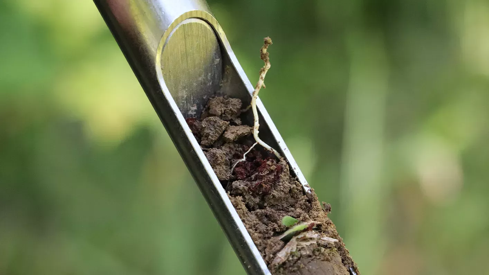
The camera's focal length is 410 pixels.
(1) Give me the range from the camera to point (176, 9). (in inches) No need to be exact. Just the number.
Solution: 4
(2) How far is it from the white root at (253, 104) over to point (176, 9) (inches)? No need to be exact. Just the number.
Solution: 1
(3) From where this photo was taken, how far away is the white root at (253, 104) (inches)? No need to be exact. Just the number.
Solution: 4
